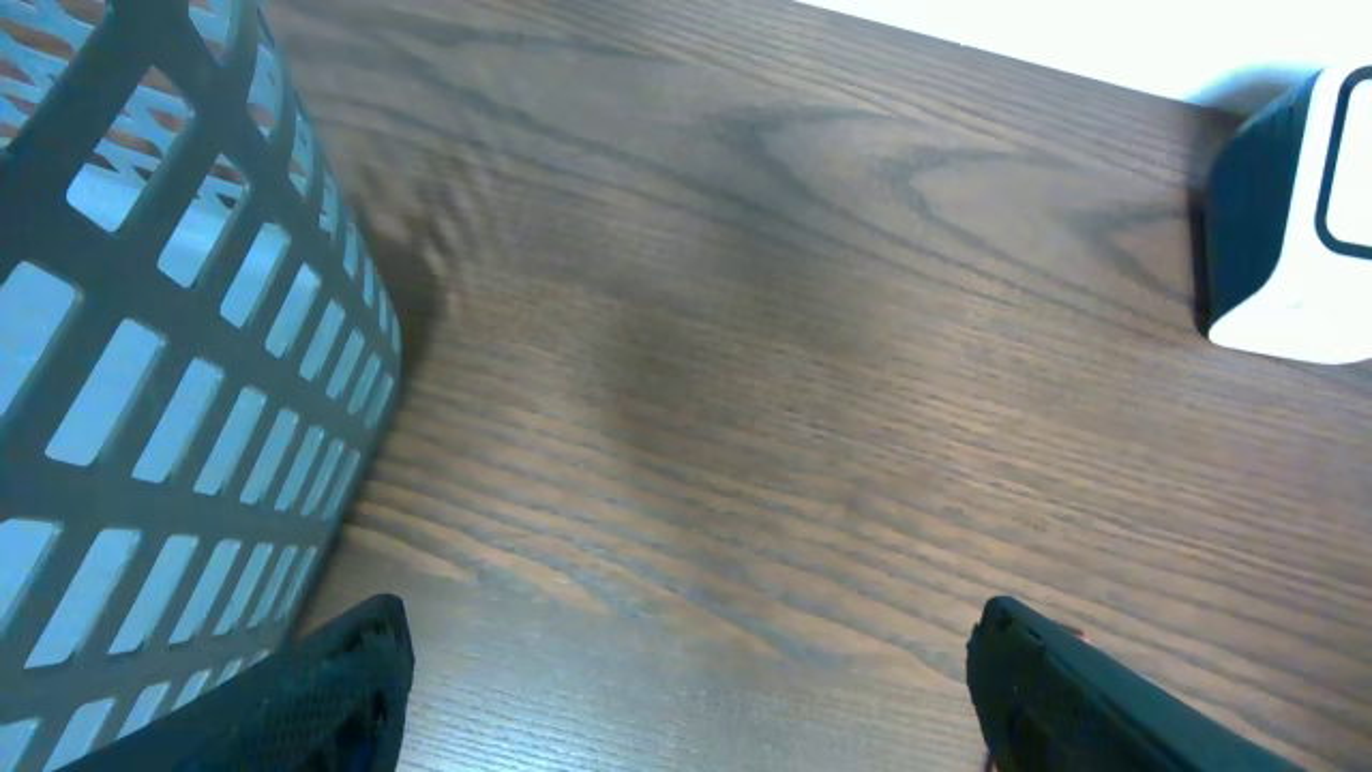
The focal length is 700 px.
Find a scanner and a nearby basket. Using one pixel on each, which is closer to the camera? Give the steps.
Scanner: pixel (1308, 236), depth ≈ 31.1 cm
Nearby basket: pixel (311, 194), depth ≈ 17.3 cm
Compare the depths: 17.3 < 31.1
Closer: nearby basket
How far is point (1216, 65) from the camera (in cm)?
38.7
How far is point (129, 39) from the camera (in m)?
0.104
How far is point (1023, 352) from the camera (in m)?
0.353
